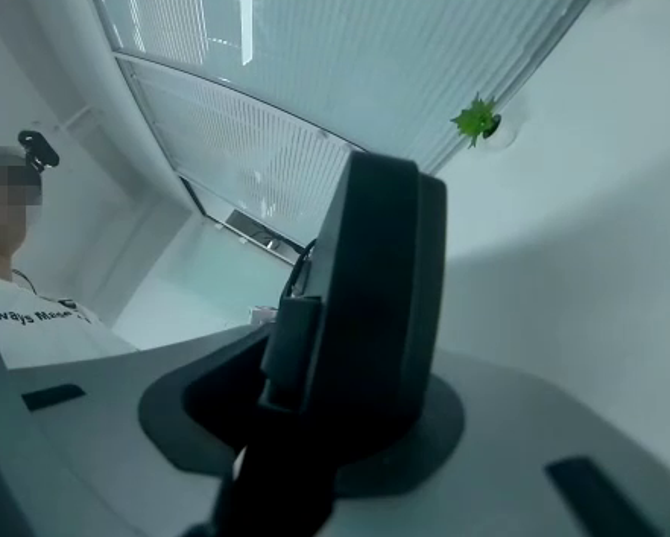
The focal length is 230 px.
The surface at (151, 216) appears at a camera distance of 203.9 centimetres.
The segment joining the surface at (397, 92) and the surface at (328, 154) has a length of 31.4 centimetres.
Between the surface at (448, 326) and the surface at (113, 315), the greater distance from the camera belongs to the surface at (113, 315).
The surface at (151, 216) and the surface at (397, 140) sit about 267.9 centimetres from each other.
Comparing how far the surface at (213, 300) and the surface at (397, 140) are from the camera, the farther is the surface at (213, 300).
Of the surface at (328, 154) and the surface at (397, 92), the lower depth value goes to the surface at (397, 92).
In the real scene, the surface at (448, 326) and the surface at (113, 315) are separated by 297.0 centimetres, point to point.
